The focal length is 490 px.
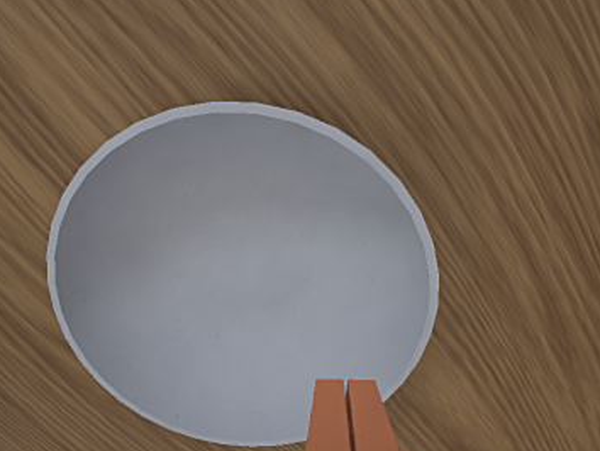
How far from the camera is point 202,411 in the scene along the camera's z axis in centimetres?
18.5

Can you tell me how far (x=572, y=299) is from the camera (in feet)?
0.653

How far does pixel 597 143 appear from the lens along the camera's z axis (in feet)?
0.559

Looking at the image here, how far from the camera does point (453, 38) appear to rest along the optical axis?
158mm

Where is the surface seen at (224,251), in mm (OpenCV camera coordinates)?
(-29, 10, 188)

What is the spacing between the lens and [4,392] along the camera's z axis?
0.229 m

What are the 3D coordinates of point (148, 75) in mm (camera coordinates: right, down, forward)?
(-54, -55, 165)

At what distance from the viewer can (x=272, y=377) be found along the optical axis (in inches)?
7.72

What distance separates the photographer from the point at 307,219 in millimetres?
182

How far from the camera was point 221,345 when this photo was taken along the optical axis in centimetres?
20.0
